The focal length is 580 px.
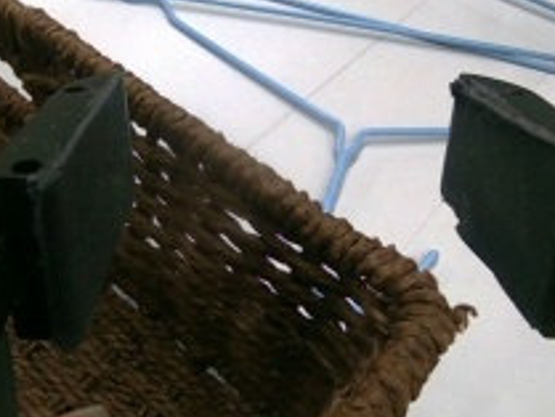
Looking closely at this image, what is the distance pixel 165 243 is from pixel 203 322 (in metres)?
0.036

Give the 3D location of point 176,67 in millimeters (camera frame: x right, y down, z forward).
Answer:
(-58, -80, 321)

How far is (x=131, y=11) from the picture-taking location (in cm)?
34.5

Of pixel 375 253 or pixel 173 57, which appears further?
pixel 173 57

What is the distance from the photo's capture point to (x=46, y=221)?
0.076 metres

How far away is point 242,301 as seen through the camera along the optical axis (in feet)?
0.563

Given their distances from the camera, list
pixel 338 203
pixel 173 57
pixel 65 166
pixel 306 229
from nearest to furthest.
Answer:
pixel 65 166 → pixel 306 229 → pixel 338 203 → pixel 173 57

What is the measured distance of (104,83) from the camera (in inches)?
3.97

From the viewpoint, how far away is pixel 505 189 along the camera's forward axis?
0.097m

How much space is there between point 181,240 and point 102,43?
0.196 meters

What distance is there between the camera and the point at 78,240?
3.36 inches

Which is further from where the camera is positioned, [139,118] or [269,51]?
[269,51]

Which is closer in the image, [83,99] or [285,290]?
[83,99]

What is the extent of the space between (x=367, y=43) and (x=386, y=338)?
26.3 centimetres

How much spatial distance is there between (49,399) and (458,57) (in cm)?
29.2

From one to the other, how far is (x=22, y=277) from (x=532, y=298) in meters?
0.076

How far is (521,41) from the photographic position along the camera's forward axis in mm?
371

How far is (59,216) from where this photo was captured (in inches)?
3.07

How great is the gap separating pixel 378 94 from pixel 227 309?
190mm

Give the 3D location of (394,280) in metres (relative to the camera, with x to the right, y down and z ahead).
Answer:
(0.024, 0.015, 0.124)

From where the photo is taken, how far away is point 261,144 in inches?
11.63

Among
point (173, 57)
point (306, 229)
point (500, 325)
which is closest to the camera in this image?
point (306, 229)

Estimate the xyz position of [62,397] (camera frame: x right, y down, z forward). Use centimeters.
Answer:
(-7.9, 6.9, 21.2)
